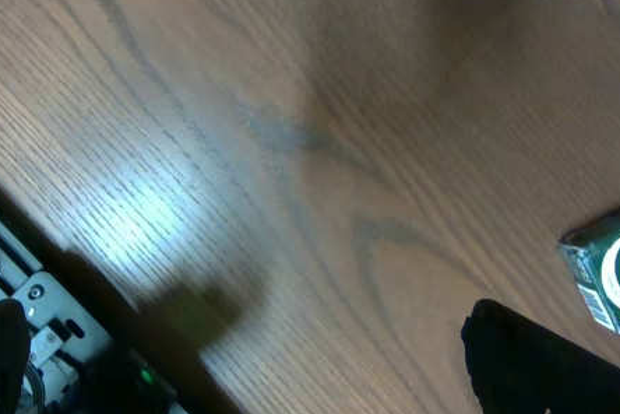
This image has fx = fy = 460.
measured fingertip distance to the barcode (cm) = 31.3
